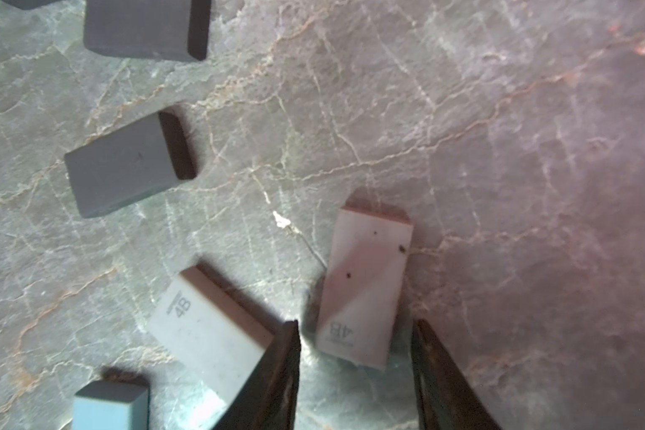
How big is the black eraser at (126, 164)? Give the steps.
Actual size ~ 4.6 cm
Opposite edges: (71, 187), (185, 141)
Size in the image = sqrt((185 - 71)**2 + (187 - 141)**2) = 123 px
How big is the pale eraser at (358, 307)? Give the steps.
Actual size ~ 4.6 cm
Opposite edges: (348, 360), (376, 214)
Size in the image = sqrt((376 - 348)**2 + (360 - 214)**2) = 149 px
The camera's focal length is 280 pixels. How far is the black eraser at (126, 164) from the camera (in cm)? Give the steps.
Distance = focal length * actual size / size in the image = 280 * 4.6 / 123 = 10.5 cm
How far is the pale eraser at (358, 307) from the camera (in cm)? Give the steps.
Distance = focal length * actual size / size in the image = 280 * 4.6 / 149 = 8.6 cm
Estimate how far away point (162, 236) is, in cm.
11.3
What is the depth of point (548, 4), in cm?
9.1
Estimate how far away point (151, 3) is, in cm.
10.2
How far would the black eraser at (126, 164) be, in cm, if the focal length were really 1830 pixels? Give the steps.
Distance = focal length * actual size / size in the image = 1830 * 4.6 / 123 = 68.4 cm
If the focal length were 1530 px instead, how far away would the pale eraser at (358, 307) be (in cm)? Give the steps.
Distance = focal length * actual size / size in the image = 1530 * 4.6 / 149 = 47.2 cm
